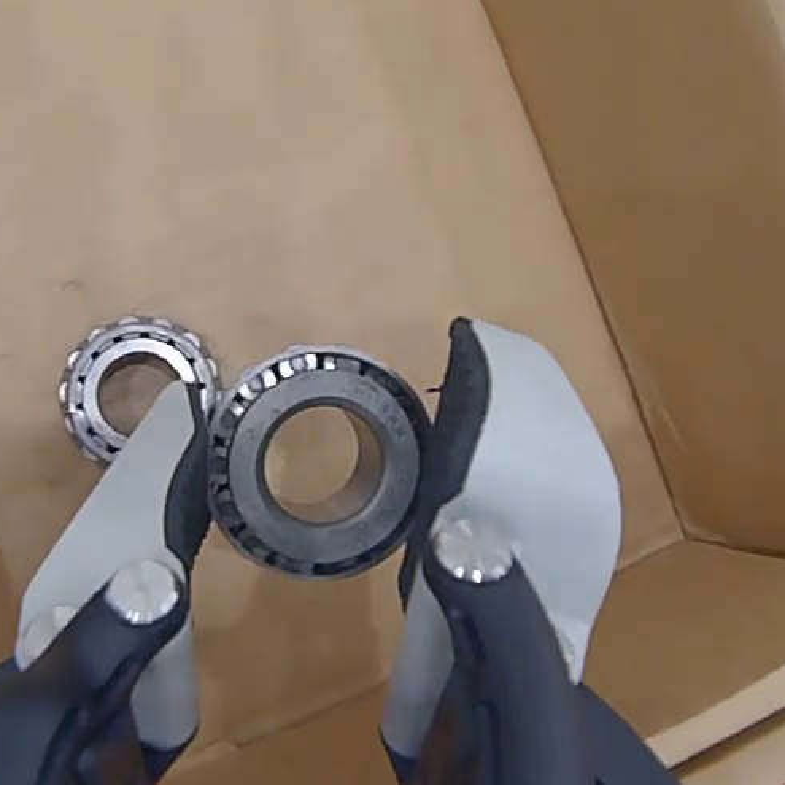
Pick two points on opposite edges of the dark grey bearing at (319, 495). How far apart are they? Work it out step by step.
Physical size ~ 3.7 cm
Edge pixels: (319, 348), (319, 579)
Size in the image = 579 - 348 = 231 px
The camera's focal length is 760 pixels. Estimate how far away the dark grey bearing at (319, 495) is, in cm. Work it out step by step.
Distance = focal length * physical size / size in the image = 760 * 3.7 / 231 = 12.2 cm
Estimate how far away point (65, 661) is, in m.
0.079
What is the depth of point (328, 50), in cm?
18.8
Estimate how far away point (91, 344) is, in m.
0.168
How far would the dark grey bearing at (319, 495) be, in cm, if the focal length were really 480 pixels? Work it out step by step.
Distance = focal length * physical size / size in the image = 480 * 3.7 / 231 = 7.7 cm
